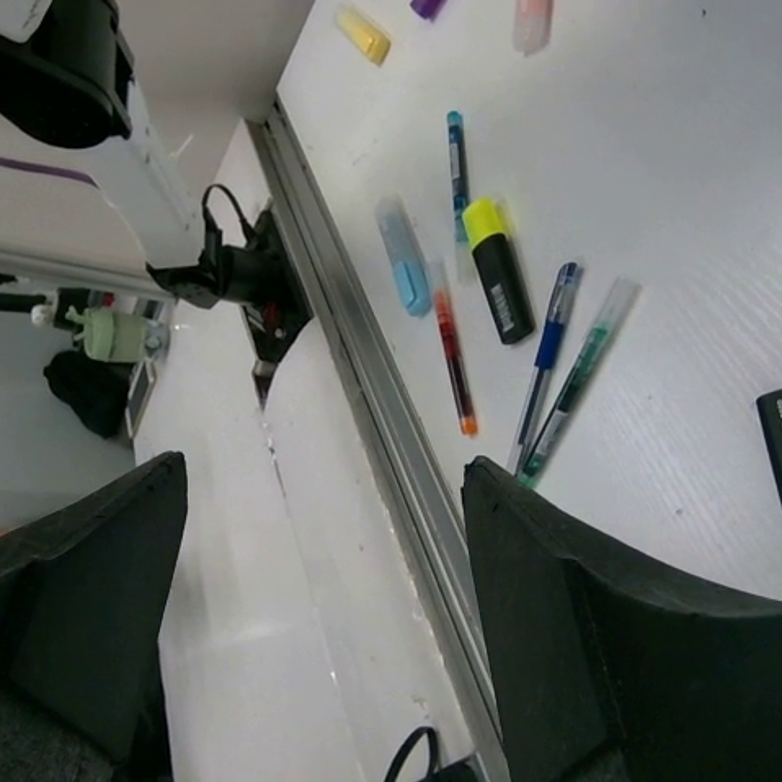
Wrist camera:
Robot, how far are your fingertips from the pale pink marker at (526, 28), in mm? Answer in a sentence. The gap is 420 millimeters.
